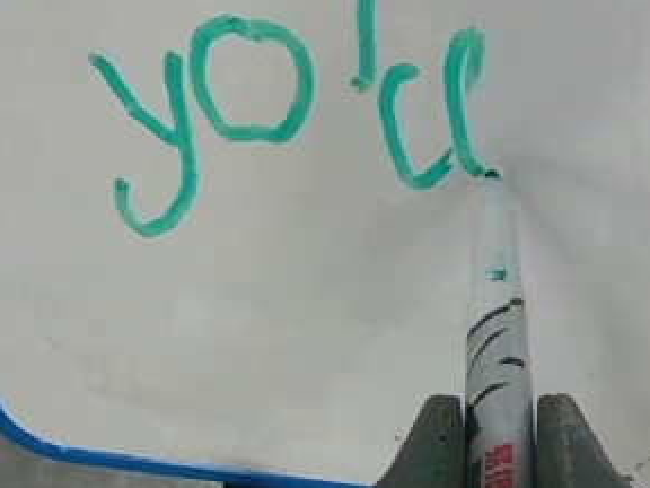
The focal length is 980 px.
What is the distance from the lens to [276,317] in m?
0.22

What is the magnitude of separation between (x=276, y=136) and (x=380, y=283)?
3.9 cm

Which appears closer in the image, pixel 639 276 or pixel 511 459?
pixel 511 459

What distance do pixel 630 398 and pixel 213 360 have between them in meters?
0.10

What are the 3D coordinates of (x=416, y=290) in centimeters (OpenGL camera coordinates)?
(2.0, -1.0, -20.8)

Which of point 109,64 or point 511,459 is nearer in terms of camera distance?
point 511,459

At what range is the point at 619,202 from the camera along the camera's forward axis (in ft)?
0.59

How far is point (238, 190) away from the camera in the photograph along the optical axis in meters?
0.20

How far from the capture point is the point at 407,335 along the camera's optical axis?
0.22 meters

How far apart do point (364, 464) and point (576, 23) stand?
0.13m

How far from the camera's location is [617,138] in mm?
173

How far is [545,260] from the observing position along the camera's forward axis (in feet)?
0.64

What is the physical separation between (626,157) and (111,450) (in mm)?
164

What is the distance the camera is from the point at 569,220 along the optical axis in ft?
0.61

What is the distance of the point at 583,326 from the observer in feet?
0.66

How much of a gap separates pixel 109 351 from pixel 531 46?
131mm

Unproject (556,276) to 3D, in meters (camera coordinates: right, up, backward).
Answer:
(0.048, -0.007, -0.196)

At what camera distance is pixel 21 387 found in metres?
0.27

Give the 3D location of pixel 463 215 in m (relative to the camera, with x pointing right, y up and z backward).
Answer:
(0.028, 0.006, -0.193)

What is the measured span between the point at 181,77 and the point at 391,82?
0.131ft
